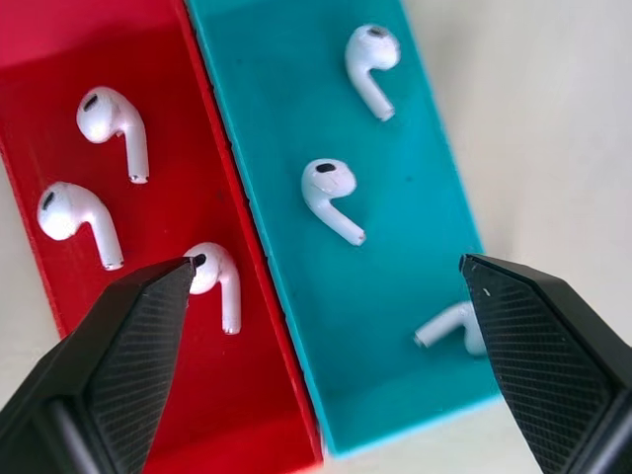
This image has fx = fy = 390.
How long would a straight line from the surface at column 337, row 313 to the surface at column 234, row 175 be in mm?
They're about 70 millimetres apart.
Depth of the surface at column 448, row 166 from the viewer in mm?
Its depth is about 169 millimetres.
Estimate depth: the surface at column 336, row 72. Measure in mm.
Roughly 171 millimetres.
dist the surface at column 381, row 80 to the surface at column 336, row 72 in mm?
Around 20 millimetres.
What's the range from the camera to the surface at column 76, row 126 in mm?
167 millimetres from the camera.
